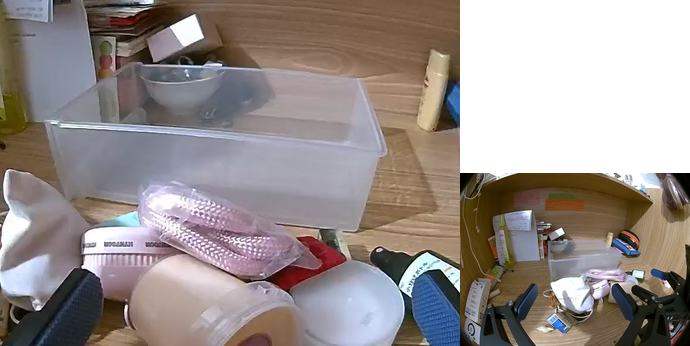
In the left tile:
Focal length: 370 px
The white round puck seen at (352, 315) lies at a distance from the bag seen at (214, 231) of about 8.4 centimeters.
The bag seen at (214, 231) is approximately 3.0 centimeters in width.
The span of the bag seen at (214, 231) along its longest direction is 8.2 centimeters.
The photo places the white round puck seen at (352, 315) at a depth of 17.7 centimeters.
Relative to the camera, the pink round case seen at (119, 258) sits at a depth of 17.4 centimeters.
